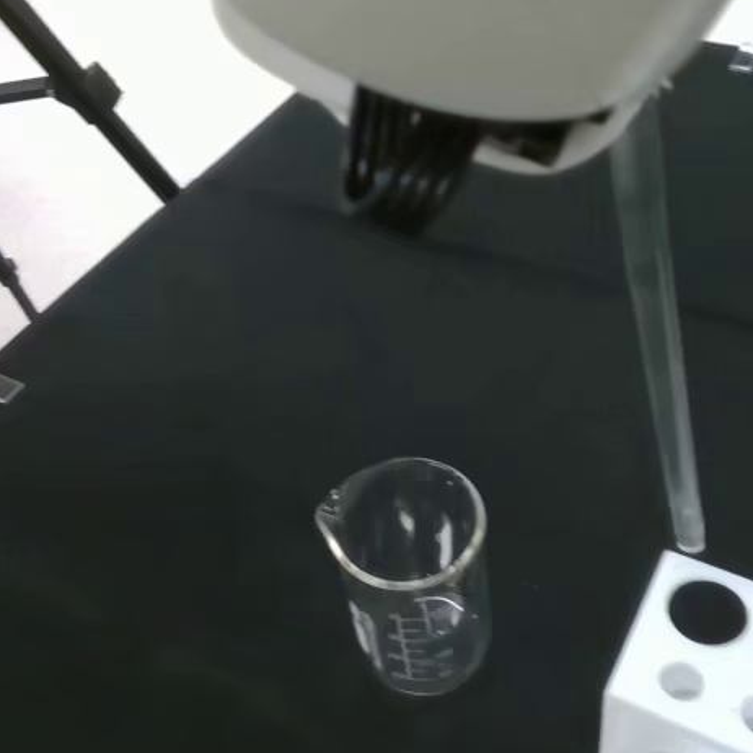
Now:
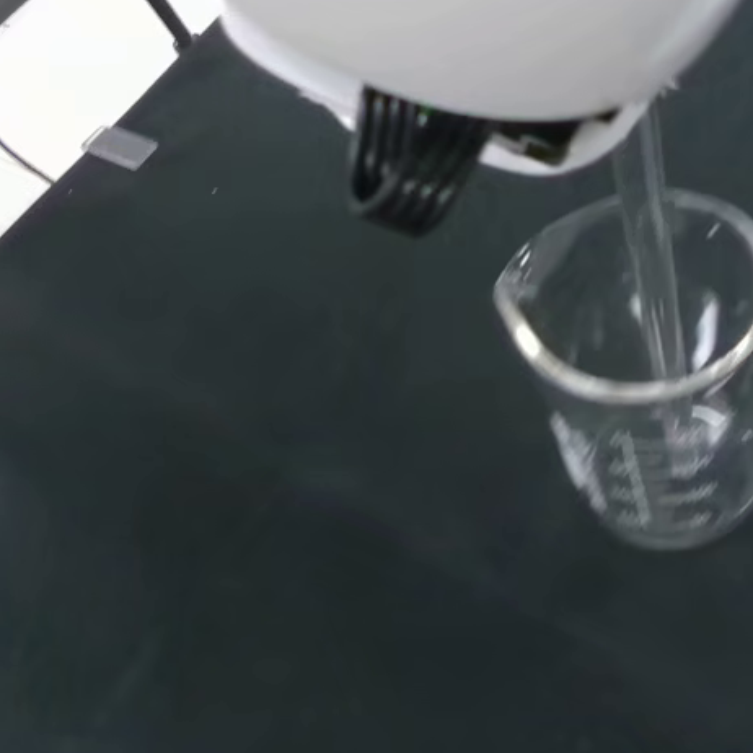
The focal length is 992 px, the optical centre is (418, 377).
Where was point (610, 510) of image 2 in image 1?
[386, 668]
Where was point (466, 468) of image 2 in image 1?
[282, 645]
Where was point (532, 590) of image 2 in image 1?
[329, 732]
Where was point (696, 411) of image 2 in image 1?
[441, 597]
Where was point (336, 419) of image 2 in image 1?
[180, 610]
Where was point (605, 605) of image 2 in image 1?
[381, 739]
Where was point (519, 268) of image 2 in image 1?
[331, 501]
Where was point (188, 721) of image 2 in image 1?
out of view
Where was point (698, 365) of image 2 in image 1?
[442, 566]
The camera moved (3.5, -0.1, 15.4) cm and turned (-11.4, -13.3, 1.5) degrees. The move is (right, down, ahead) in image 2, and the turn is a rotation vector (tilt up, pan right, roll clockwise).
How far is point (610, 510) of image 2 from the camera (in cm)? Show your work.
In image 1: (386, 668)
Lens distortion: small
With the camera's turn undone = (386, 668) rotated by (11.4, 13.3, -1.5) degrees = (622, 463)
Shift in y = 463 - 510 = -47 px
Pixels from centre = 463 - 377 = 86 px
Depth = (focal length * move down - pixels from centre * move ahead) / shift = (992 * (-0.1) - 86 * 15.4) / (-47) = (-99.2 - 1324.4) / (-47) = -1423.6 / (-47) = 30.3 cm
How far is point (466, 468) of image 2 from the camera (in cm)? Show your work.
In image 1: (282, 645)
Lens distortion: small
With the camera's turn undone = (282, 645) rotated by (11.4, 13.3, -1.5) degrees = (519, 440)
Shift in x = 519 - 466 = 53 px
Pixels from centre = 519 - 418 = 101 px
Depth = (focal length * move right - pixels from centre * move ahead) / shift = (992 * 3.5 - 101 * 15.4) / 53 = (3472 - 1555.4) / 53 = 1916.6 / 53 = 36.2 cm
